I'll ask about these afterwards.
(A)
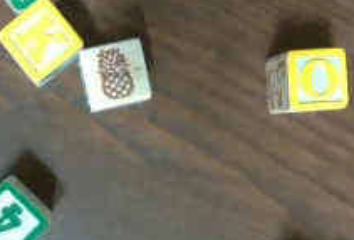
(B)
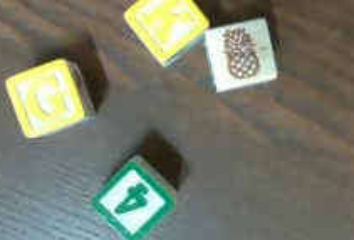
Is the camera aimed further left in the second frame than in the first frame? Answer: yes
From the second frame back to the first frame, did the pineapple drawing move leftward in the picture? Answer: yes
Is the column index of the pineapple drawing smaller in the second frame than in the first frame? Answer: no
